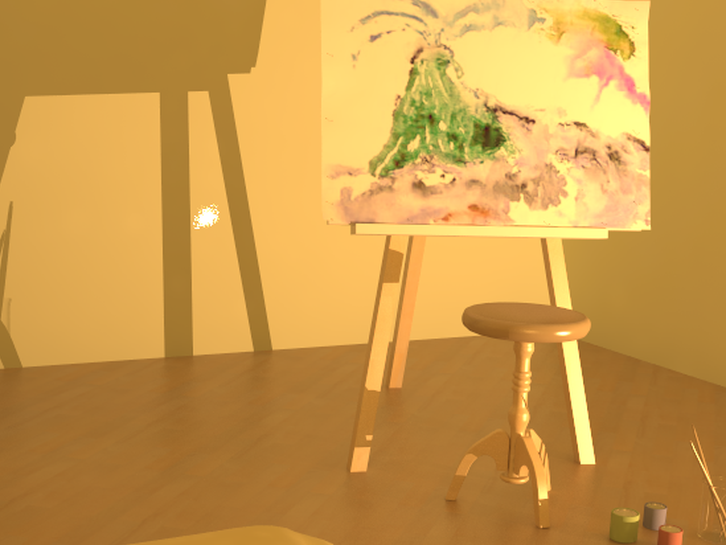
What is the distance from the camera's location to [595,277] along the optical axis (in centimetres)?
549

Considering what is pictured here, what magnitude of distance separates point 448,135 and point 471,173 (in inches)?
5.2

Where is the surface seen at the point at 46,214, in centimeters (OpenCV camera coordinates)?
(-122, -22, 455)

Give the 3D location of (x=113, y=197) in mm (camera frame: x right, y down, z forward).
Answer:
(-985, -293, 4658)

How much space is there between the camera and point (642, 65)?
3.70 meters

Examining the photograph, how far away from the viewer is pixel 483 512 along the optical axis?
3197mm

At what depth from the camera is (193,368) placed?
4.70 m

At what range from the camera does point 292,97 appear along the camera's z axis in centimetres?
496

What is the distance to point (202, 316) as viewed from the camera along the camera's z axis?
16.1ft

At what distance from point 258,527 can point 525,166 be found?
78.2 inches

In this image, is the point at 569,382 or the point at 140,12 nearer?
the point at 569,382

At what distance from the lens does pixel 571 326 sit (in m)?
3.06

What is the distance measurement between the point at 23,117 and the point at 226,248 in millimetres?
974

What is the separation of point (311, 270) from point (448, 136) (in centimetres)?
170

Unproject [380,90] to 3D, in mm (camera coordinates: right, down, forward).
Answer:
(51, -537, 3500)

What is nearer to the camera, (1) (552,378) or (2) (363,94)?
(2) (363,94)

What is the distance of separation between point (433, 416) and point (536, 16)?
4.67ft

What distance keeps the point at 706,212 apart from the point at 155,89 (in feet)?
7.55

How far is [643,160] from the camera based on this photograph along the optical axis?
12.1 ft

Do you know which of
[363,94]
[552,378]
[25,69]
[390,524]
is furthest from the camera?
[552,378]

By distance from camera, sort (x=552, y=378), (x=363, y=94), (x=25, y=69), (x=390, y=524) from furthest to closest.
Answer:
(x=552, y=378) → (x=25, y=69) → (x=363, y=94) → (x=390, y=524)

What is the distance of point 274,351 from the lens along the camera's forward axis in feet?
16.6

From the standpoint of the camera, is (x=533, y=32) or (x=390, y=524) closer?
(x=390, y=524)
